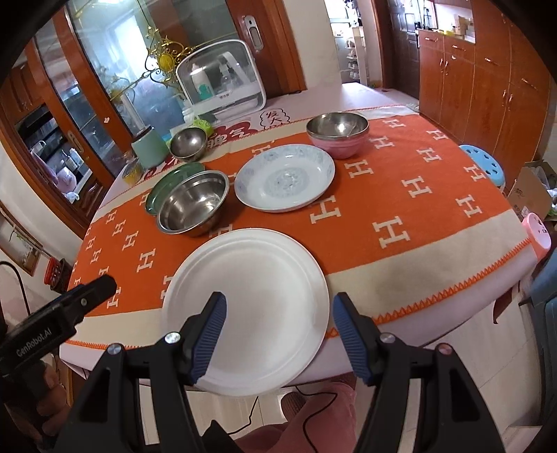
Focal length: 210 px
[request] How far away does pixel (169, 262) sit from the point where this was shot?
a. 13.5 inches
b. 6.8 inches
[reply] a
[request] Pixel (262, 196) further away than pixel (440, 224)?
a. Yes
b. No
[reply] a
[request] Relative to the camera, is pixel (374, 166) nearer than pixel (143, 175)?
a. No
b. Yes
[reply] b
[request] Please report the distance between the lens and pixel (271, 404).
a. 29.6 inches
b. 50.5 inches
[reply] a
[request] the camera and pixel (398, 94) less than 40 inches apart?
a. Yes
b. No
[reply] b
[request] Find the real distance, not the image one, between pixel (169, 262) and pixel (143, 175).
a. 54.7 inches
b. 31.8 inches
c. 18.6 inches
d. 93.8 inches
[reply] c
